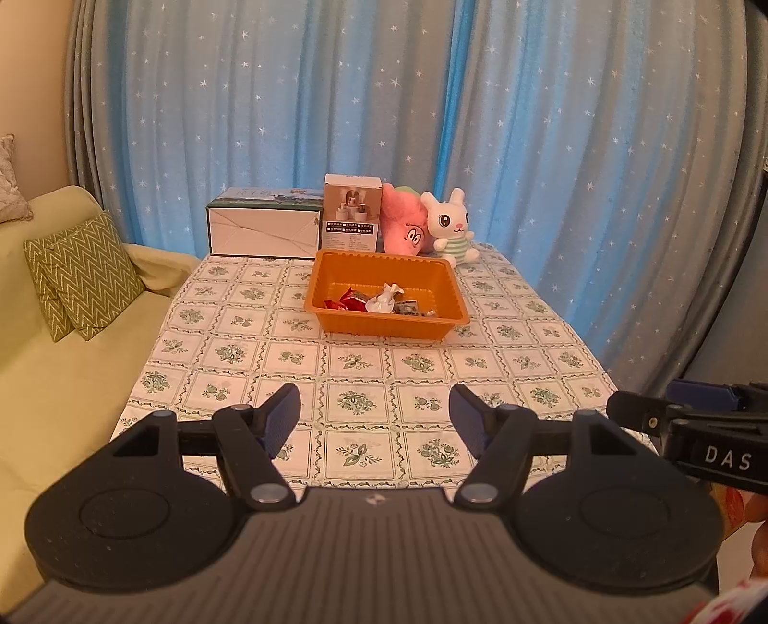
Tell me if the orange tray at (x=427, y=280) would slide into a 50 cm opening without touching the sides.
Yes.
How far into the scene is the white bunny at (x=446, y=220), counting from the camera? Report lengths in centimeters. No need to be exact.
83 cm.
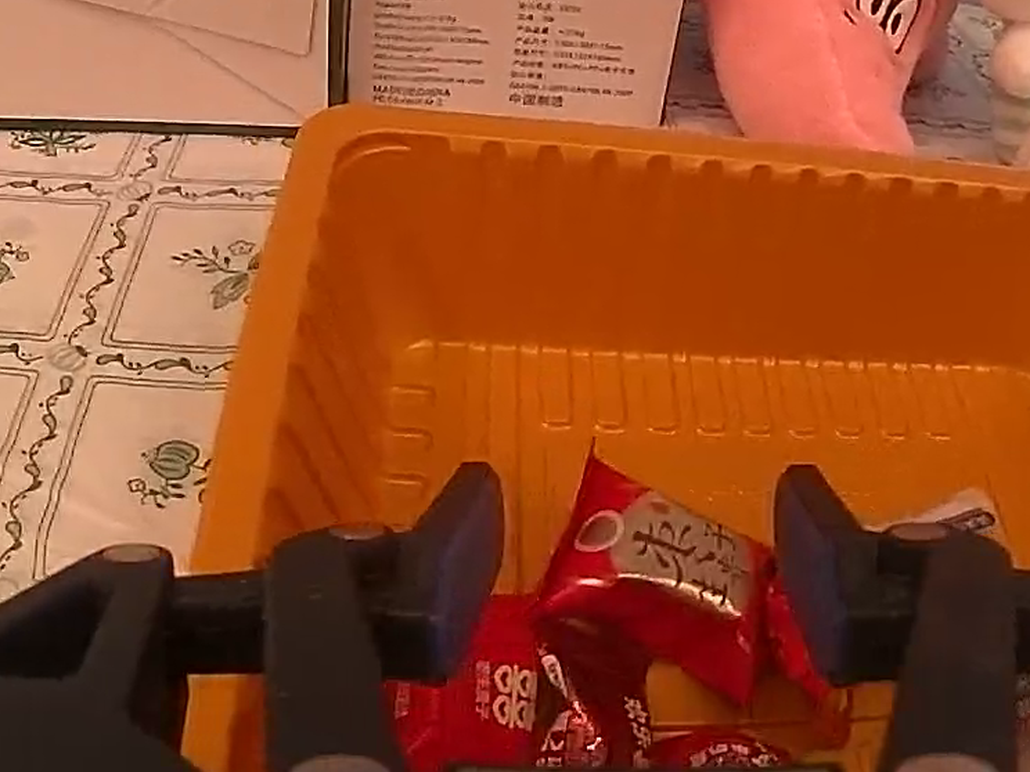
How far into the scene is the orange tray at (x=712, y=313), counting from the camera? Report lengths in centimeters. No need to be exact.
32 cm.
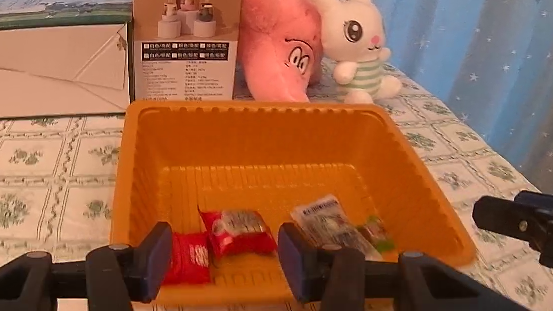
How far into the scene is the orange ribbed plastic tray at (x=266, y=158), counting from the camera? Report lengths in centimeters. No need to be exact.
40 cm.
